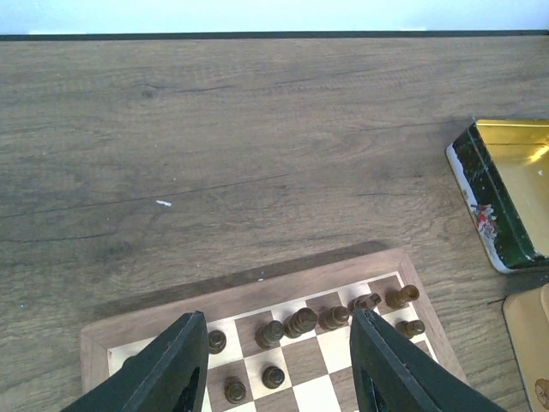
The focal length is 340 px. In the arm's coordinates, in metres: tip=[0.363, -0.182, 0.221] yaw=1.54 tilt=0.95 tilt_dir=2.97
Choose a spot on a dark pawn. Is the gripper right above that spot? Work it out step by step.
Dark pawn: pixel (273, 377)
Where the gripper would land: (237, 369)
Error right in the picture ≈ 0.025 m
Error up in the picture ≈ -0.006 m
Picture right, in the arm's axes = (cos(yaw), sin(yaw)) = (cos(1.54), sin(1.54)) = (0.031, 1.000)
Picture up, in the arm's axes = (-sin(yaw), cos(yaw)) = (-1.000, 0.031)
Move = error right * picture right + error up * picture up = 0.025 * (0.031, 1.000) + (-0.006) * (-1.000, 0.031) = (0.007, 0.025) m
Goal = tip + move = (0.363, -0.182) + (0.007, 0.025) = (0.370, -0.157) m
Distance to move = sqrt(0.007^2 + 0.025^2) = 0.026 m
Lined up (within 0.02 m)? 0.026 >= 0.02, so no
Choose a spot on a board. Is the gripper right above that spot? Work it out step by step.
Board: pixel (313, 360)
Where the gripper would land: (237, 369)
Error right in the picture ≈ 0.060 m
Error up in the picture ≈ 0.006 m
Picture right, in the arm's axes = (cos(yaw), sin(yaw)) = (cos(1.54), sin(1.54)) = (0.031, 1.000)
Picture up, in the arm's axes = (-sin(yaw), cos(yaw)) = (-1.000, 0.031)
Move = error right * picture right + error up * picture up = 0.060 * (0.031, 1.000) + 0.006 * (-1.000, 0.031) = (-0.004, 0.060) m
Goal = tip + move = (0.363, -0.182) + (-0.004, 0.060) = (0.359, -0.122) m
Distance to move = sqrt((-0.004)^2 + 0.060^2) = 0.060 m
Lined up (within 0.02 m)? 0.060 >= 0.02, so no
